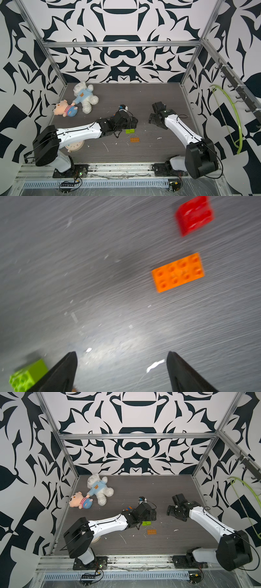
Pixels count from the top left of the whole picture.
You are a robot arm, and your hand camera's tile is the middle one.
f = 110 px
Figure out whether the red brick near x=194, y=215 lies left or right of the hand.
It's right for the red brick near x=194, y=215.

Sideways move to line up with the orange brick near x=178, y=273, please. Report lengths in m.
It comes to 0.070 m right.

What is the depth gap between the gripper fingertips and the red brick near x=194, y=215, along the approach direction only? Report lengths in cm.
Estimated 9.6 cm.

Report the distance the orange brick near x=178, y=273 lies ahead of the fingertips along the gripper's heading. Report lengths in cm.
Approximately 8.2 cm.

